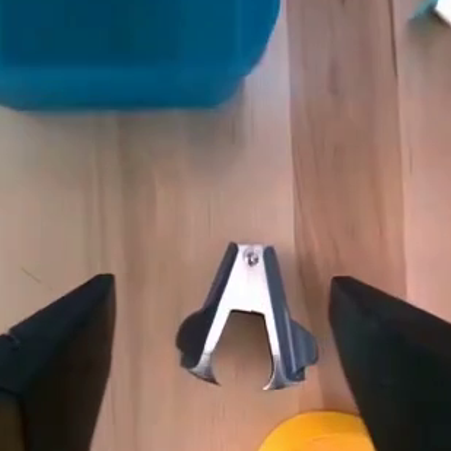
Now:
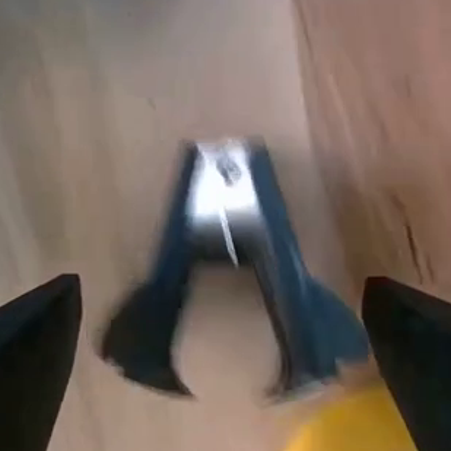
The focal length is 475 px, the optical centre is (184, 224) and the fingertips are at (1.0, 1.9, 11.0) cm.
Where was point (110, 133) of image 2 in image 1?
[184, 231]
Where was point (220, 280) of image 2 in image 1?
[238, 317]
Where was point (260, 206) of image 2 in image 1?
[264, 275]
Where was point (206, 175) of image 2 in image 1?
[238, 260]
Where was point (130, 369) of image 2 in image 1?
[184, 361]
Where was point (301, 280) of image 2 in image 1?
[286, 321]
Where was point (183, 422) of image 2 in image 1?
[210, 397]
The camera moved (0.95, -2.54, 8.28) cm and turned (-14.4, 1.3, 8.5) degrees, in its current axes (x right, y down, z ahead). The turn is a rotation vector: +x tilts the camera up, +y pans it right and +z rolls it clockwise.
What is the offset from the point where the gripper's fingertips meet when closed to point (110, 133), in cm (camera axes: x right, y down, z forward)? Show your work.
In image 1: (184, 231)
Lens distortion: small
Corrected for the turn = (184, 231) rotated by (14.4, -1.3, -8.5) degrees = (165, 111)
Disparity in x = 165 - 110 = 55 px
Pixels from centre = 165 - 184 = -19 px
Depth = (focal length × move right - pixels from centre × move ahead) / disparity = (475 × 0.95 - (-19) × 8.28) / 55 = (451.25 - (-157.32)) / 55 = 608.57 / 55 = 11.1 cm
Right of the camera = (x - centre x) × depth / focal length = (110 - 184) × 11.1 / 475 = -1.7 cm
Down from the camera = (y - centre y) × depth / focal length = (133 - 224) × 11.1 / 475 = -2.1 cm
Offset = (right, down, depth) - fingertips = (-1.7, -2.1, 11.1) - (1.0, 1.9, 11.0) = (-2.7, -4.0, 0.1) cm
Between the fingers? no
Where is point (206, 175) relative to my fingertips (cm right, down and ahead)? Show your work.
In image 1: (238, 260)
Lens distortion: small
Corrected for the turn = (238, 260) rotated by (14.4, -1.3, -8.5) degrees = (224, 132)
Disparity in y = 132 - 175 = -43 px
Pixels from centre = 132 - 224 = -92 px
Depth = (focal length × move down - pixels from centre × move ahead) / disparity = (475 × (-2.54) - (-92) × 8.28) / (-43) = (-1206.5 - (-761.76)) / (-43) = -444.74 / (-43) = 10.3 cm
Right of the camera = (x - centre x) × depth / focal length = (206 - 184) × 10.3 / 475 = 0.5 cm
Down from the camera = (y - centre y) × depth / focal length = (175 - 224) × 10.3 / 475 = -1.1 cm
Offset = (right, down, depth) - fingertips = (0.5, -1.1, 10.3) - (1.0, 1.9, 11.0) = (-0.5, -3.0, -0.7) cm
Between the fingers? no
